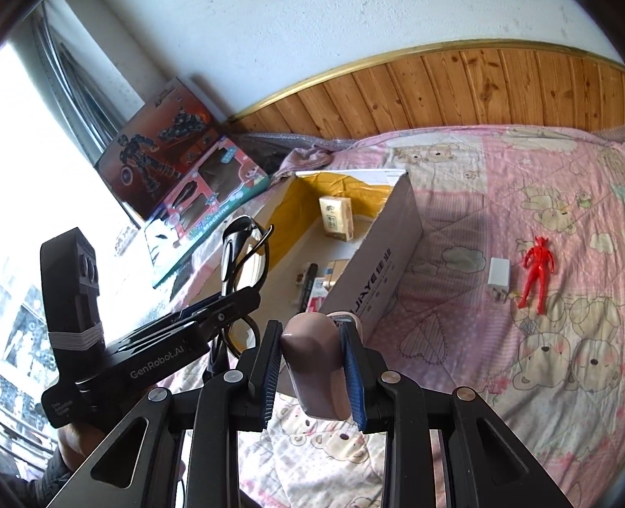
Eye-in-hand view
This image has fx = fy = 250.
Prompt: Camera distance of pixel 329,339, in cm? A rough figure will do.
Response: 10

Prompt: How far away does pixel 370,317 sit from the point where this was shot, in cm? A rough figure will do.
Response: 30

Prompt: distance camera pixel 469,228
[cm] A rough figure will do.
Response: 34

